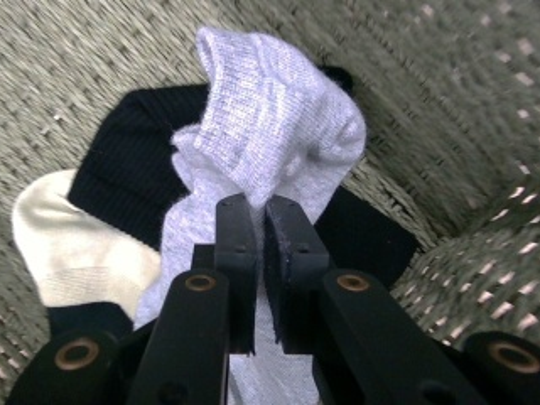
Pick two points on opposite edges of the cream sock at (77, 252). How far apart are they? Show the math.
Real size ≈ 4.6 cm
Edge pixels: (38, 293), (106, 224)
Size in the image = √((106 − 38)² + (293 − 224)²) = 97 px
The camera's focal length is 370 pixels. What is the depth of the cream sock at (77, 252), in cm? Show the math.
Depth = focal length × real size / size in the image = 370 × 4.6 / 97 = 17.5 cm
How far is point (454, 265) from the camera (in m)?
0.161
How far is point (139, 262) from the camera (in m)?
0.179
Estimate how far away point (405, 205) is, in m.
0.184
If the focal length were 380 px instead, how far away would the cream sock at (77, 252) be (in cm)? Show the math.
Depth = focal length × real size / size in the image = 380 × 4.6 / 97 = 18.0 cm
